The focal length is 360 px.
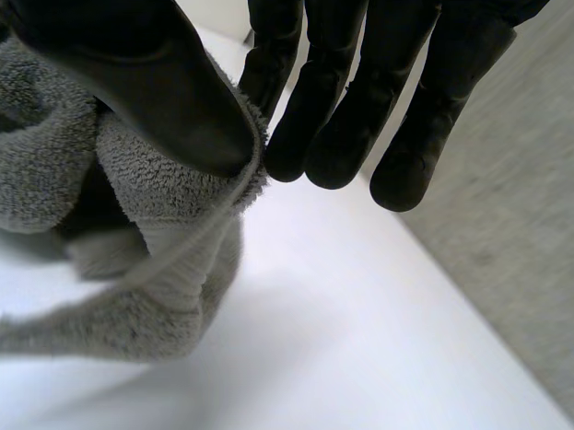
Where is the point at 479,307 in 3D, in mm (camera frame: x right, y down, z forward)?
(338, 164, 638)

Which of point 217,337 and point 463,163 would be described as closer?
point 217,337

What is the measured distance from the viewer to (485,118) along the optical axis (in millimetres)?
613

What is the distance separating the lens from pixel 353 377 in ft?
1.185

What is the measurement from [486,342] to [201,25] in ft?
2.887

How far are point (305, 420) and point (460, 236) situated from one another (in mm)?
478

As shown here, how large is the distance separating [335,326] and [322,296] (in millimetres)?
38

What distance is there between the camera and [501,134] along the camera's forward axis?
0.598 m

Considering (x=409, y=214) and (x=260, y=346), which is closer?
(x=260, y=346)

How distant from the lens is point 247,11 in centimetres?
88.9

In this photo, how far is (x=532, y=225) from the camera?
0.580 metres

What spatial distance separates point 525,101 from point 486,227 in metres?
0.212

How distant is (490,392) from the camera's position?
0.489 m

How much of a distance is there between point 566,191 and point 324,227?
37.3cm

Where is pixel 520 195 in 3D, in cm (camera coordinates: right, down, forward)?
(37.9, -3.1, 58.7)

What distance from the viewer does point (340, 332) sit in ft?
1.294

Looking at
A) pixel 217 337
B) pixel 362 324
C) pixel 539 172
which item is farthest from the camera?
pixel 539 172

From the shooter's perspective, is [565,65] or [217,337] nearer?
[217,337]

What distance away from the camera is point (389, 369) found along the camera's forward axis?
39.9cm

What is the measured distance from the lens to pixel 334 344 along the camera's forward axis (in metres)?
0.378

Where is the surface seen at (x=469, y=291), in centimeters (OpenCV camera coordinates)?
(32.5, 13.6, 64.7)

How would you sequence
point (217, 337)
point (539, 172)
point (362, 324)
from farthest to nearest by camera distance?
point (539, 172) > point (362, 324) > point (217, 337)

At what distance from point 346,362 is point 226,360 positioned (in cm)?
13.5
